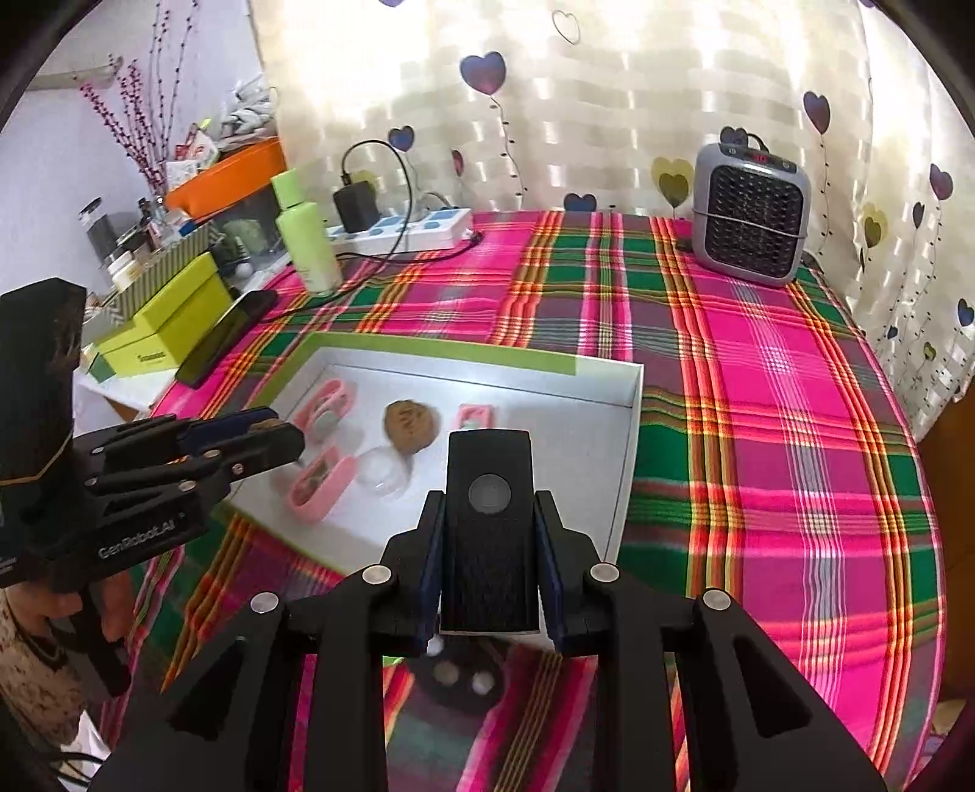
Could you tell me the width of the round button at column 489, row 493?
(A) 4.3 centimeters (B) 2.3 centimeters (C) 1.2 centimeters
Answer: (C) 1.2 centimeters
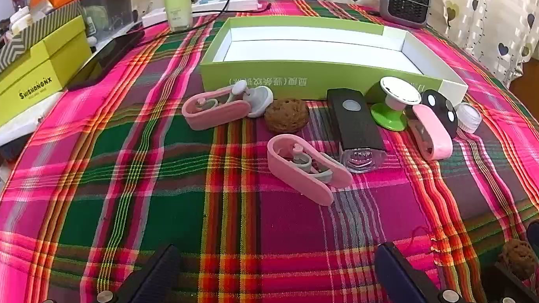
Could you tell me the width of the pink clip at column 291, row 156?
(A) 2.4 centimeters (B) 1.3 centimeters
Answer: (A) 2.4 centimeters
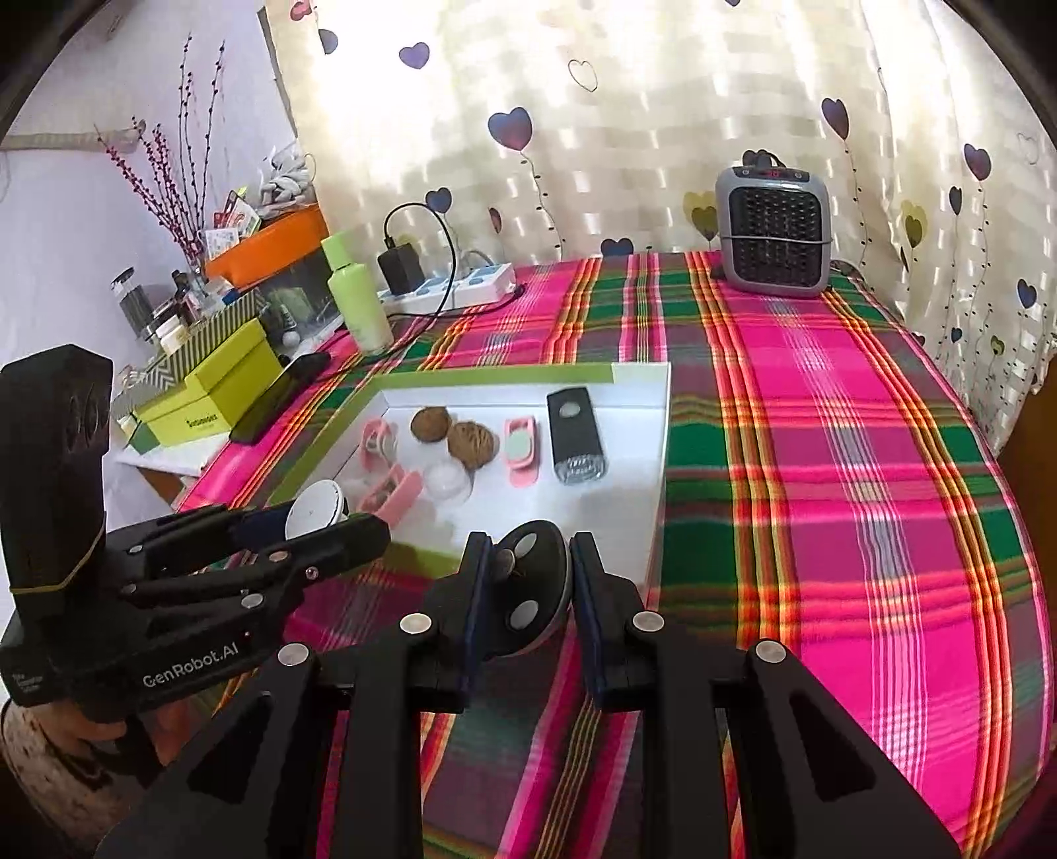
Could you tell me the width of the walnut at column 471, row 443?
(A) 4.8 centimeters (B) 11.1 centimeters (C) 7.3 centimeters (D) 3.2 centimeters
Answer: (D) 3.2 centimeters
